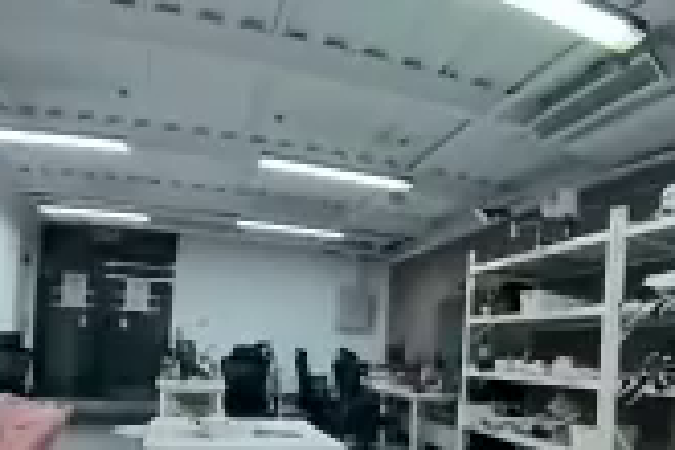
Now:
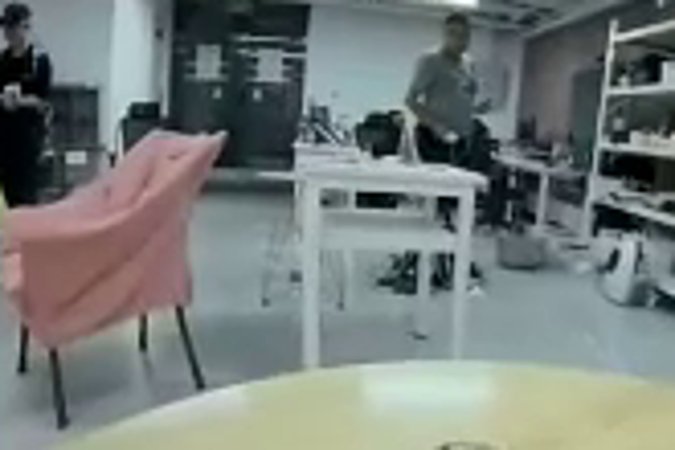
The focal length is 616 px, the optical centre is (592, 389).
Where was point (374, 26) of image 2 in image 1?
[241, 255]
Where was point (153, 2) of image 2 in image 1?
[20, 227]
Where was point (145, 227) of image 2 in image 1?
out of view
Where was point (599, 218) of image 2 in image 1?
[471, 444]
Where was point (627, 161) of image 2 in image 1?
[495, 387]
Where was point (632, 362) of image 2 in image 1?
out of view
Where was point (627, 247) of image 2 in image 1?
out of view
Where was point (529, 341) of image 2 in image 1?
out of view
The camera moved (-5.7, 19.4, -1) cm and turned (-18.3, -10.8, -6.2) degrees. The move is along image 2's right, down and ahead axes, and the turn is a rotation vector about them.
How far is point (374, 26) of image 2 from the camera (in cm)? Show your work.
Match in image 1: (241, 255)
Lens distortion: too large to triangulate
Estimated depth: about 531.2 cm
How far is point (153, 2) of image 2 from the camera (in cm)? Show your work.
Match in image 1: (20, 227)
Lens distortion: too large to triangulate
Estimated depth: about 454.1 cm
